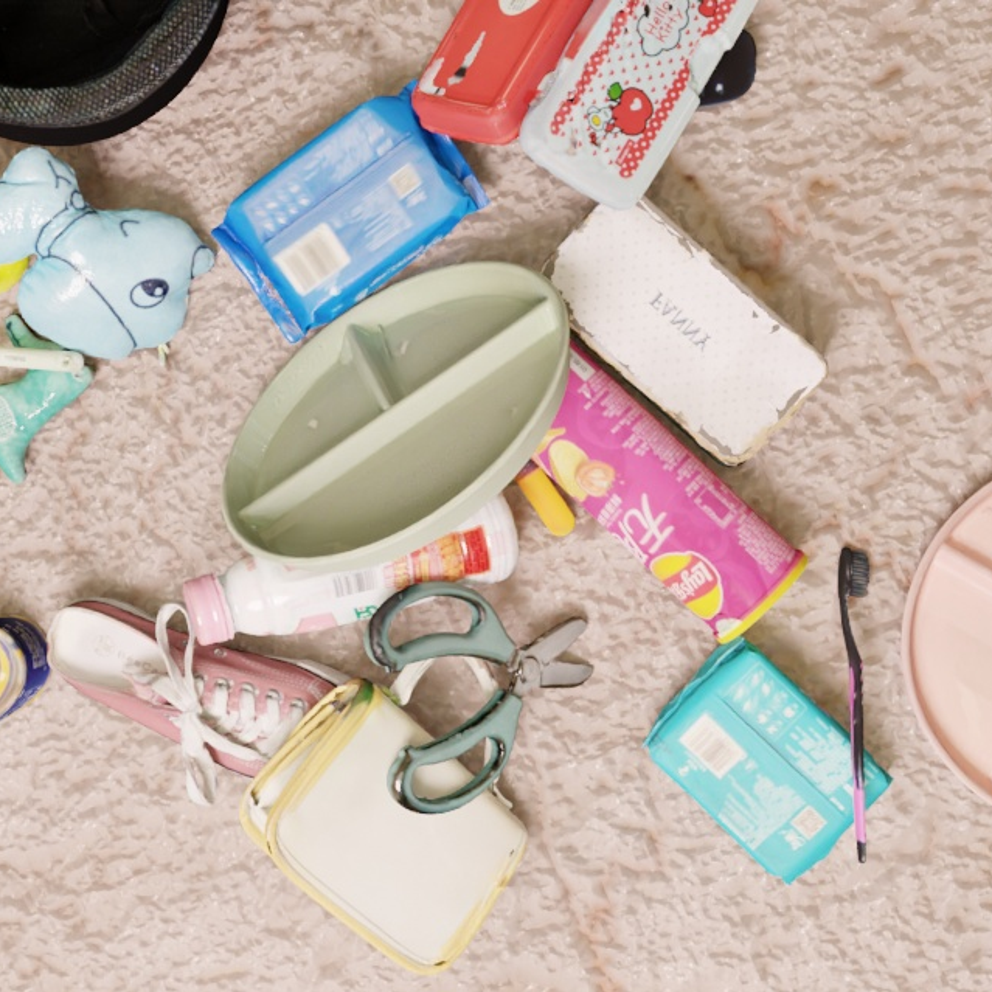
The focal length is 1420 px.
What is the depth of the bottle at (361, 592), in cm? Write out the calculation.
Edges: (185, 617), (518, 535)
Actual span across the view ≈ 20.5 cm
Apparent span = √((518 − 185)² + (617 − 535)²) = 343 px
Distance = focal length × actual span / apparent span = 1420 × 20.5 / 343 = 84.9 cm
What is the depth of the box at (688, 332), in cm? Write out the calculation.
Edges: (573, 230), (783, 421)
Actual span across the view ≈ 16.8 cm
Apparent span = √((783 − 573)² + (421 − 230)²) = 284 px
Distance = focal length × actual span / apparent span = 1420 × 16.8 / 284 = 84.0 cm
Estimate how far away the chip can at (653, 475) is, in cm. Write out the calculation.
Edges: (559, 408), (771, 605)
Actual span across the view ≈ 17.2 cm
Apparent span = √((771 − 559)² + (605 − 408)²) = 289 px
Distance = focal length × actual span / apparent span = 1420 × 17.2 / 289 = 84.5 cm
